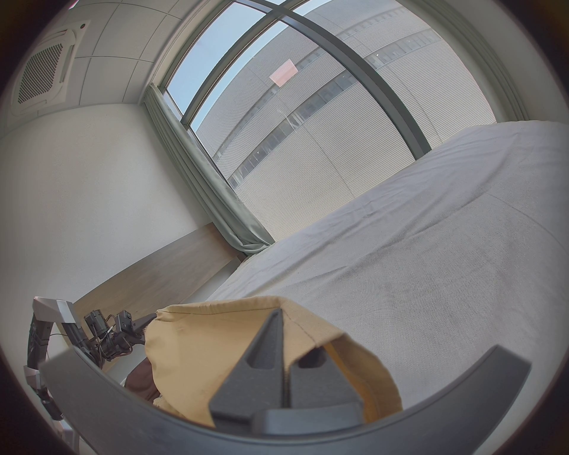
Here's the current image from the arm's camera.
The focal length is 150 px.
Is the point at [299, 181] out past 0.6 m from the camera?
Yep
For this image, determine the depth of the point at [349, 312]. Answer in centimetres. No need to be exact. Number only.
21
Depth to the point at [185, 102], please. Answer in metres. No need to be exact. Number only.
1.26
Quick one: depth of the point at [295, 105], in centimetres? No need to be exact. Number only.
94
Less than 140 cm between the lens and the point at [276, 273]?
Yep
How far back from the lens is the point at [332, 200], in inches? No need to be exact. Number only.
43
